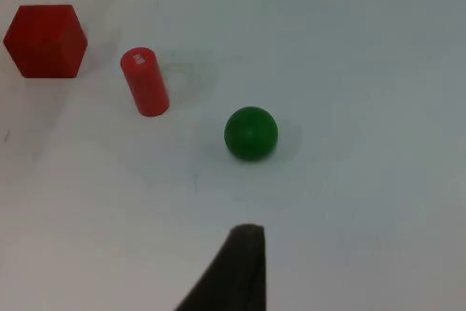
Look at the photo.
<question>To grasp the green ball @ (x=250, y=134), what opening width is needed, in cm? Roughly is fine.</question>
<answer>4 cm</answer>
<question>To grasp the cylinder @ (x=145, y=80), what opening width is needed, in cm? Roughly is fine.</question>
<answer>3 cm</answer>
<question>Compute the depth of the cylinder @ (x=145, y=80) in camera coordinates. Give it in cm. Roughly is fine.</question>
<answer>47 cm</answer>
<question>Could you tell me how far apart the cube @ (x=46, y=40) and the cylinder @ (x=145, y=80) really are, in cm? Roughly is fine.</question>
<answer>11 cm</answer>
